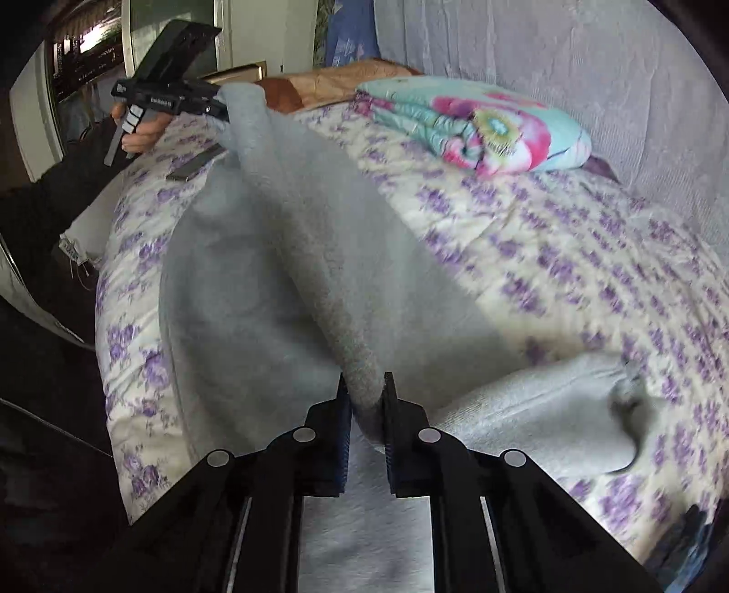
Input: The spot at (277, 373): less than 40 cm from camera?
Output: yes
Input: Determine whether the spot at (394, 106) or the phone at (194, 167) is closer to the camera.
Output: phone at (194, 167)
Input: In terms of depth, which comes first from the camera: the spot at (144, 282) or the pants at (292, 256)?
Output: pants at (292, 256)
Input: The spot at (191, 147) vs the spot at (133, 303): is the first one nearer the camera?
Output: no
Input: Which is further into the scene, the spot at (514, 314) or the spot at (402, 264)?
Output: spot at (514, 314)
